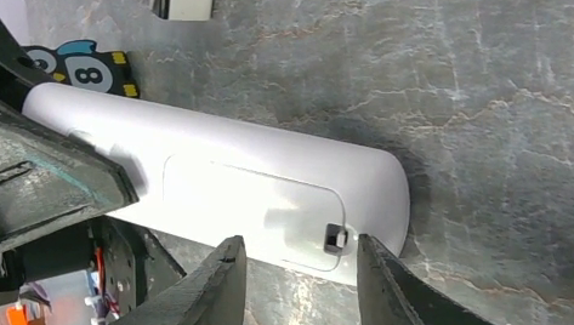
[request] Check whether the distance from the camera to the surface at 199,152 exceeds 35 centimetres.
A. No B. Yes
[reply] A. No
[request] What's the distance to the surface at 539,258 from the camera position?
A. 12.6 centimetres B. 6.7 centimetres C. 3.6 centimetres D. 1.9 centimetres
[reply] A. 12.6 centimetres
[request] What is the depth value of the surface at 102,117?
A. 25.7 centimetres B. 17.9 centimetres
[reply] B. 17.9 centimetres
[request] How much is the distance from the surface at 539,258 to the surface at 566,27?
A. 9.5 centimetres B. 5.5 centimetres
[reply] B. 5.5 centimetres
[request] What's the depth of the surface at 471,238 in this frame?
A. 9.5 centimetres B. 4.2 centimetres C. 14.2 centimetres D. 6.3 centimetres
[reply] C. 14.2 centimetres
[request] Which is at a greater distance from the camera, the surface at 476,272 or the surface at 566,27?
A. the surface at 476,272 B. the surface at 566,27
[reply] A. the surface at 476,272
